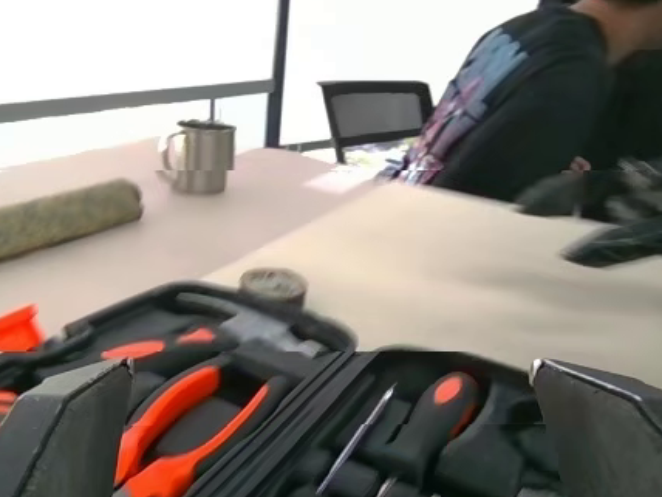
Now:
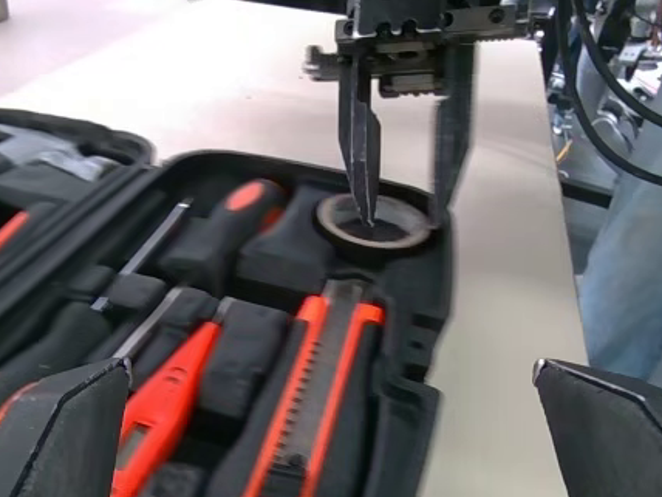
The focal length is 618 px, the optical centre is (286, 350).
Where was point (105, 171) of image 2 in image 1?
[318, 354]
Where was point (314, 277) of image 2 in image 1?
[508, 484]
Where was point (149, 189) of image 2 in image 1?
[362, 374]
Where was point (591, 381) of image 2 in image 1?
on the gripper
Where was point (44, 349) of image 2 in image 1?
out of view
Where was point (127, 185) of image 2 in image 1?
[342, 371]
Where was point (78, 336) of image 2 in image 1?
out of view
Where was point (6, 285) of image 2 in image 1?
[254, 461]
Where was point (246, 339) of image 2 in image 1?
out of view
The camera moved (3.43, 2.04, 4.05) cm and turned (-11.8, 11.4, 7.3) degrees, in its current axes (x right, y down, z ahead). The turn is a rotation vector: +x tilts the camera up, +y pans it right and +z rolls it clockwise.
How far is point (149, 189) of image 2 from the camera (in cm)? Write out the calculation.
In image 1: (362, 374)
Lens distortion: small
With the camera's turn undone = (362, 374) rotated by (11.8, -11.4, -7.3) degrees = (233, 244)
Parallax in x = 233 - 149 = 84 px
Pixels from centre = 233 - 286 = -53 px
Depth = (focal length * move right - pixels from centre * move ahead) / parallax = (618 * 3.43 - (-53) * 4.05) / 84 = (2119.74 - (-214.65)) / 84 = 2334.39 / 84 = 27.8 cm
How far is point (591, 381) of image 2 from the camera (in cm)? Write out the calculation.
In image 1: it moves with the camera, so can't triangulate
Depth by eye ~ 8.6 cm
